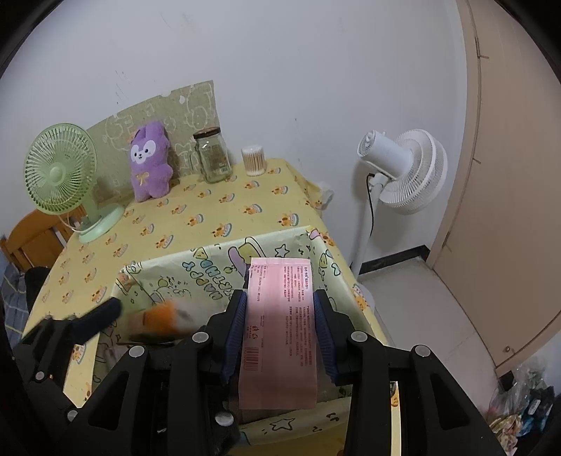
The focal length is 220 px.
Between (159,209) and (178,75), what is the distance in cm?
39.2

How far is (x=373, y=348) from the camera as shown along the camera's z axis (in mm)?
68

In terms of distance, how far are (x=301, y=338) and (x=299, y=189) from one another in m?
0.399

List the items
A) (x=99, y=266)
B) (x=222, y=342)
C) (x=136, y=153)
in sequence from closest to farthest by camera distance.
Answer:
(x=222, y=342)
(x=99, y=266)
(x=136, y=153)

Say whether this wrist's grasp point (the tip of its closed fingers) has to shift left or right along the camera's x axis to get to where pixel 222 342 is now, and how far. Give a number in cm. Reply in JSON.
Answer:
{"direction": "left", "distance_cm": 2.3}

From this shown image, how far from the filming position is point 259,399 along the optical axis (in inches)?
3.42

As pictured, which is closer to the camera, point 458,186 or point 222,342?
point 222,342

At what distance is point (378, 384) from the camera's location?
50mm

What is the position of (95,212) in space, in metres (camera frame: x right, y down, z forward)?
(-0.520, -0.083, 0.445)

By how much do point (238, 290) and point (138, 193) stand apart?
1.863 ft

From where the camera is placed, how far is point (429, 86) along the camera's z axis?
20.69 inches

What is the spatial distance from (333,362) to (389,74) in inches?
33.22

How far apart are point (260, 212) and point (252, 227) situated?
48mm

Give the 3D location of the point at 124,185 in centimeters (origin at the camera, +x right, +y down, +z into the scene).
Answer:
(-52.6, -19.2, 58.2)

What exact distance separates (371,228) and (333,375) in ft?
2.375

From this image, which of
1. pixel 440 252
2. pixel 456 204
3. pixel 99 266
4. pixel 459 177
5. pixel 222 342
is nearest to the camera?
pixel 222 342

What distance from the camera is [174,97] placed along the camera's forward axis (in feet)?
1.529

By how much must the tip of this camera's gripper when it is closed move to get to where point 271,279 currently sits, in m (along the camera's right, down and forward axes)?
(-0.006, -0.014, 0.000)

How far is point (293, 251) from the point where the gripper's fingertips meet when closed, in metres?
0.078

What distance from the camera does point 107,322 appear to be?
0.119 metres

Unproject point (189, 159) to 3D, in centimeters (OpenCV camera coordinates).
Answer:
(-27.7, -25.6, 59.6)

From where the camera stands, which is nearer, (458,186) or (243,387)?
(243,387)

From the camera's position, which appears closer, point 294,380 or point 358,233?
point 294,380

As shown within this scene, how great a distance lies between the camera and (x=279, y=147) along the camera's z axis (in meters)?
0.635

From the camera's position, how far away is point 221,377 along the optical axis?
63 millimetres

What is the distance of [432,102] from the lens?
1.872 ft

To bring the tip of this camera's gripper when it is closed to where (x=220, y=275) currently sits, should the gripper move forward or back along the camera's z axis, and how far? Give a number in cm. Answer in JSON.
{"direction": "forward", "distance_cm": 6.9}
